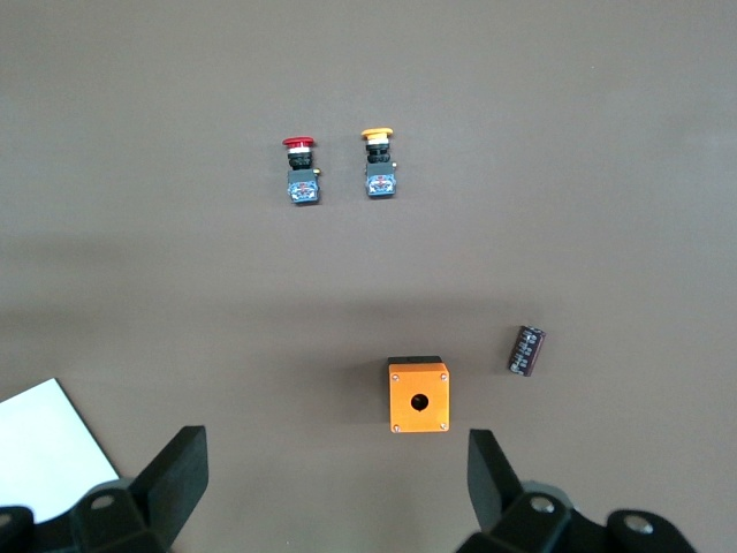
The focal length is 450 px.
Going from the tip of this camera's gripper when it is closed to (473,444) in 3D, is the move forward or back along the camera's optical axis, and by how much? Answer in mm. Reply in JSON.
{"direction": "back", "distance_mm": 20}

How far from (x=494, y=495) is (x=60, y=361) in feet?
2.187

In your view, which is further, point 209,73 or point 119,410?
point 119,410

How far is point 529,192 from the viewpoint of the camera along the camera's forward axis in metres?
0.570

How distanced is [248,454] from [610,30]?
0.726 metres

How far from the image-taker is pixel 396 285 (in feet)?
1.924

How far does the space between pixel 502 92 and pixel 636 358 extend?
0.396m

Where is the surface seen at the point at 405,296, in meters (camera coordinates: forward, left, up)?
(0.589, -0.045, -0.024)

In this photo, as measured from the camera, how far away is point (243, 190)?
1.867ft

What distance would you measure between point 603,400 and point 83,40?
819 mm

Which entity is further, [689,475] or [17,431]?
[689,475]

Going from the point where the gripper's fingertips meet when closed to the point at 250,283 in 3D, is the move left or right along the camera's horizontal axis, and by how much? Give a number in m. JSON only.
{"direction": "left", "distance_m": 0.148}

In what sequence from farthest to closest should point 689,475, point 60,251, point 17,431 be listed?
point 689,475, point 60,251, point 17,431

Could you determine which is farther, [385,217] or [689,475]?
[689,475]

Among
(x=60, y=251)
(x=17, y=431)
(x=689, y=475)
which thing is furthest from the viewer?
(x=689, y=475)

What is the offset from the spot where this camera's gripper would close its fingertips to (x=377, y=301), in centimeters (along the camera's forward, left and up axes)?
(42.6, -1.8, 2.9)

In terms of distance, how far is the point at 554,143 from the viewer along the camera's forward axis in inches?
22.08

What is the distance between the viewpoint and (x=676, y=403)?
610 millimetres

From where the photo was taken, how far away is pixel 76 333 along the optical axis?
1.952 feet

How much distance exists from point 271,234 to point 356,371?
214mm

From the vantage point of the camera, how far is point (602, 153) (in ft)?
1.846

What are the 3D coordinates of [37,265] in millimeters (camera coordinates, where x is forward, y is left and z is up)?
(582, 441, 17)

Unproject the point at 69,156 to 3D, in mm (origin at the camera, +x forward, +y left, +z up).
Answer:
(562, 384, 156)

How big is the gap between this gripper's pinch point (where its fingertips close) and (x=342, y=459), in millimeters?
497

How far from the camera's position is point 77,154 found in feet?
1.844

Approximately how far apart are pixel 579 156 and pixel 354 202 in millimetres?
293

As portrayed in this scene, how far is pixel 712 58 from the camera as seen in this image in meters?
0.547
